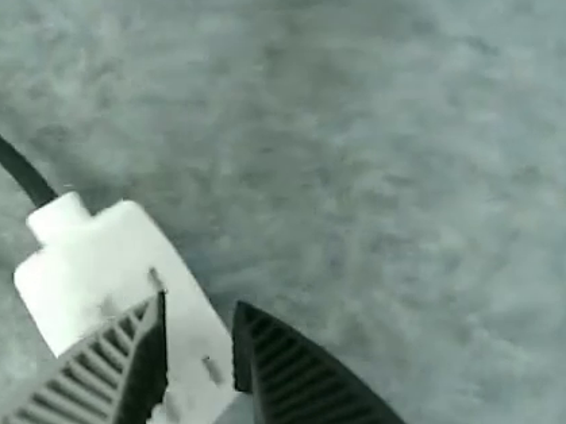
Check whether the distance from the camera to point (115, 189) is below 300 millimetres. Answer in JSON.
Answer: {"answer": true}
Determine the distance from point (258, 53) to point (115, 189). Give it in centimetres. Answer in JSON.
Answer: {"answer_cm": 4.9}
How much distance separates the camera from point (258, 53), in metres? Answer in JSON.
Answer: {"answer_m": 0.151}
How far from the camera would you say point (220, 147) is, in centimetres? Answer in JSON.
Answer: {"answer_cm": 14.9}
